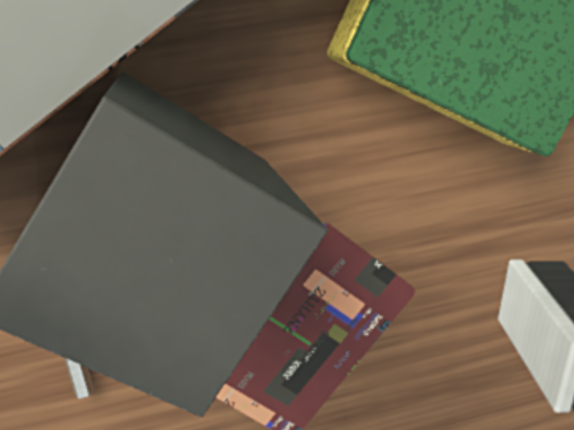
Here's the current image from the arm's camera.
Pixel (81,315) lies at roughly 0.132 m from the camera.
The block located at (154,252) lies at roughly 0.132 m from the camera.
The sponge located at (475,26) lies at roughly 0.191 m from the camera.
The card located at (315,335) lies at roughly 0.244 m from the camera.
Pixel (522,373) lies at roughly 0.276 m from the camera.
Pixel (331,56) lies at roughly 0.205 m from the camera.
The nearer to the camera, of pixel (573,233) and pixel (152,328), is pixel (152,328).
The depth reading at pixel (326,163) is 0.223 m.
